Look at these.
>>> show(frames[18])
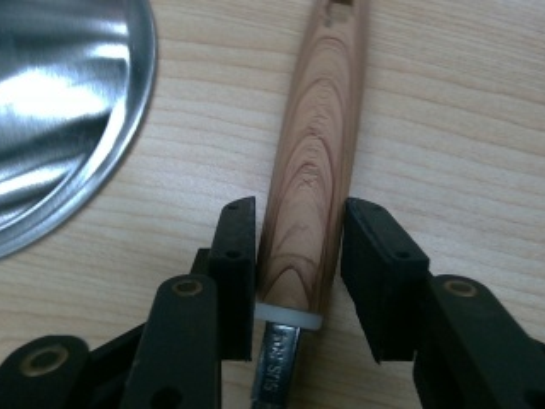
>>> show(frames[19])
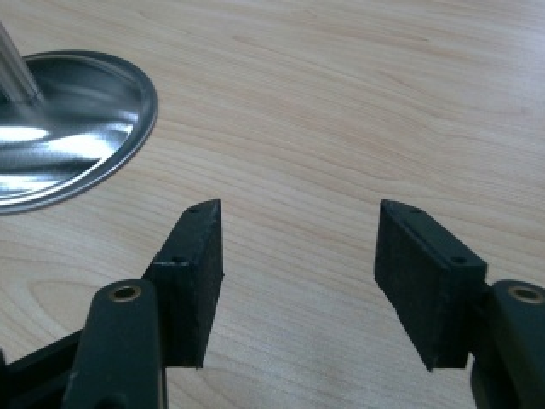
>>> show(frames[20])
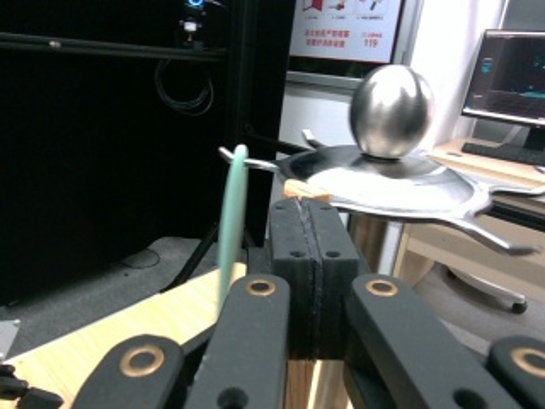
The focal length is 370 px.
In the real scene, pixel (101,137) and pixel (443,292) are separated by 170 cm, point to point.
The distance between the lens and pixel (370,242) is 17 cm.
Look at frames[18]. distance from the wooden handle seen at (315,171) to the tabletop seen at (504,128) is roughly 8 cm
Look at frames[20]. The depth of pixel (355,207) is 13 cm.
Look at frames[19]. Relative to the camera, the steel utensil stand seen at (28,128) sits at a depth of 21 cm.
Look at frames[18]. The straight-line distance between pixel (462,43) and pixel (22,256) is 17 cm.
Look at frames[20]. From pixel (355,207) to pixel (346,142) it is 154 cm.
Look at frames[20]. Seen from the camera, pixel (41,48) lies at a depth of 107 cm.
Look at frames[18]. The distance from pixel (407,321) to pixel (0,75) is 14 cm.
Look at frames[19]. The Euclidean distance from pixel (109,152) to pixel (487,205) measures 21 cm.
